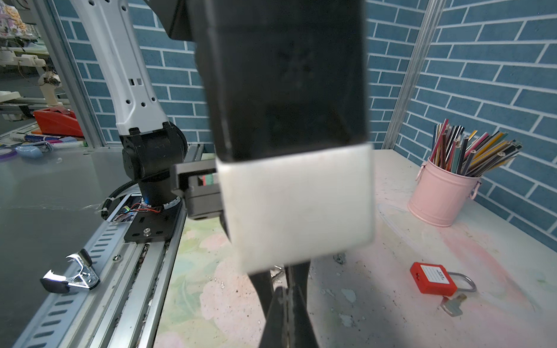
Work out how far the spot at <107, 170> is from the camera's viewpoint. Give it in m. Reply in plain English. From the viewpoint of this photo, the spot at <107, 170> is 0.508m away.
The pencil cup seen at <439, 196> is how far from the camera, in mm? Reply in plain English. The distance from the camera to the pencil cup seen at <439, 196> is 394mm.
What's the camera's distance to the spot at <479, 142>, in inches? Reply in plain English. In this image, the depth of the spot at <479, 142> is roughly 15.5in.
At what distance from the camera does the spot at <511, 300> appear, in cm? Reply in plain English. From the viewpoint of this photo, the spot at <511, 300> is 28.3cm away.
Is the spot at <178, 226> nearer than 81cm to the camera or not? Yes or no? yes
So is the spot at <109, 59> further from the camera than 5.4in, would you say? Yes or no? yes
